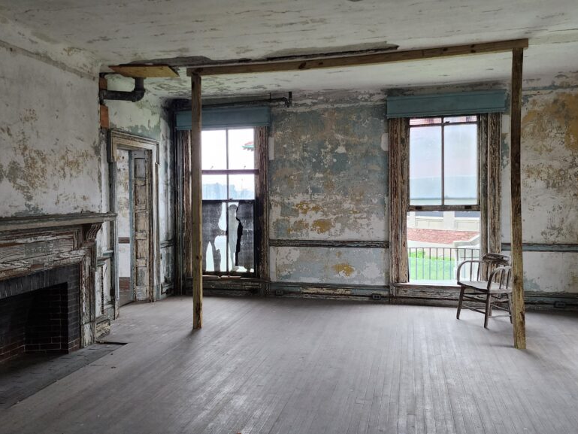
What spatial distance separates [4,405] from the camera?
357cm

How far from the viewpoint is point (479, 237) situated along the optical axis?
22.1 ft

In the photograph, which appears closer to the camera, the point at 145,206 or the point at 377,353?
the point at 377,353

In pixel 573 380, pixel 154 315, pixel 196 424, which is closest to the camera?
pixel 196 424

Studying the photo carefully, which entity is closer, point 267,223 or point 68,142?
point 68,142

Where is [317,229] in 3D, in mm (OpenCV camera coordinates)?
(431, 194, 7319)

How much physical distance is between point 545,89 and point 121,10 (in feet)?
17.6

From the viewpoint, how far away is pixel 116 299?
616 centimetres

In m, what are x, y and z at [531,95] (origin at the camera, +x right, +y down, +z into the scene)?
(3.21, -1.60, 6.47)

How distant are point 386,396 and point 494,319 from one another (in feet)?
9.59

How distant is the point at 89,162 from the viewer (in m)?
5.06

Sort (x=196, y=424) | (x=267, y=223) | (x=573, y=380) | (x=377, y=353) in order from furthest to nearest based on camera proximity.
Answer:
(x=267, y=223) → (x=377, y=353) → (x=573, y=380) → (x=196, y=424)

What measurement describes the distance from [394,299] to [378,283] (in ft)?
1.04

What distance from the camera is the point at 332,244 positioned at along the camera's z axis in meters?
7.27

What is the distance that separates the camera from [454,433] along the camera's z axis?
3.12 metres

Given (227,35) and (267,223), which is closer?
(227,35)

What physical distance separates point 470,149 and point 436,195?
0.79 metres

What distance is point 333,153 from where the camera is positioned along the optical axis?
720 centimetres

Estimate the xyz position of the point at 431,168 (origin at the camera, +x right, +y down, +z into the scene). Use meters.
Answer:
(2.01, -0.68, 6.88)

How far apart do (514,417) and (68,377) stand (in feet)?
11.6

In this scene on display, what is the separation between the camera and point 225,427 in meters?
3.21

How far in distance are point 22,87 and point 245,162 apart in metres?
3.80

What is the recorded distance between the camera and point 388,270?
7086mm
